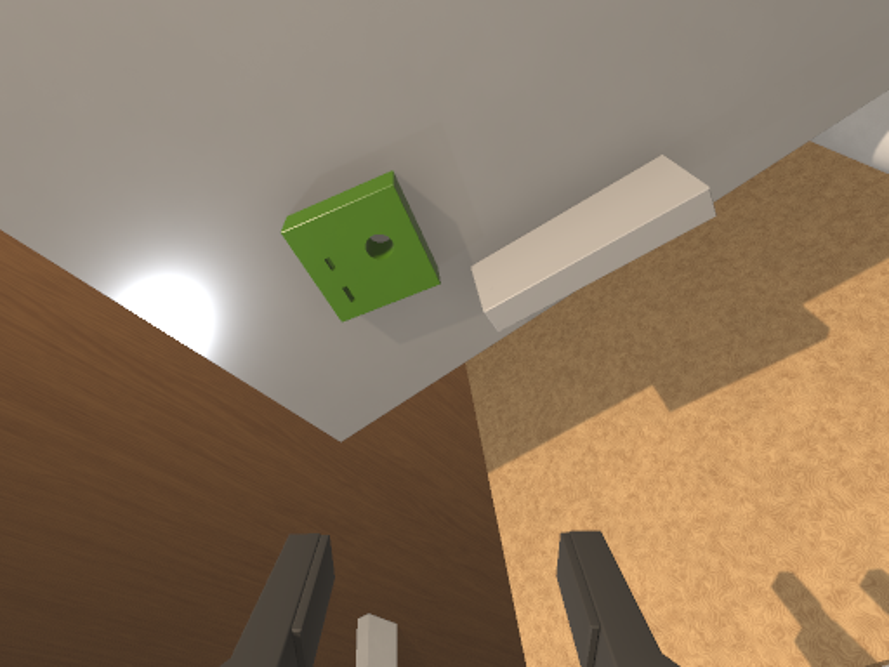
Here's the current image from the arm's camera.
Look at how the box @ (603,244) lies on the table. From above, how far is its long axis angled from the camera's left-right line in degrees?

32 degrees

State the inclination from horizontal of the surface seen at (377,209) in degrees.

0 degrees

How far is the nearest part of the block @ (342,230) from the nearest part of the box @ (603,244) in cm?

2.8 cm

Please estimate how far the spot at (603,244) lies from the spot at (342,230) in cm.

18.5 cm

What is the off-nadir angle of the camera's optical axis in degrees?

39 degrees

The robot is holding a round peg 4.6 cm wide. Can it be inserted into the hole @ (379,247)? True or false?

false

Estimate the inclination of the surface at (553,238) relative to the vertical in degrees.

0 degrees

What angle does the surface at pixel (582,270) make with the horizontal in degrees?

1 degree

